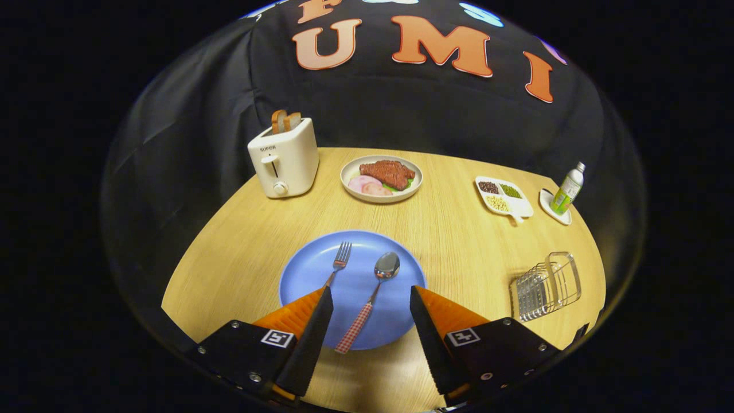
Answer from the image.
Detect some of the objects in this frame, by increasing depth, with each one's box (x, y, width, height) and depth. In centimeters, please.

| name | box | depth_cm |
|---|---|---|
| blue plate | [279, 231, 148, 119] | 20.5 |
| silver spoon | [335, 252, 65, 102] | 25.0 |
| silver fork | [325, 242, 27, 44] | 27.3 |
| white toaster | [247, 118, 72, 80] | 34.0 |
| bread slice | [271, 110, 16, 24] | 34.3 |
| bread slice | [283, 112, 19, 19] | 34.5 |
| white divided tray | [475, 176, 59, 47] | 34.9 |
| cooked meat | [360, 161, 55, 29] | 42.9 |
| white bowl | [340, 155, 83, 48] | 47.5 |

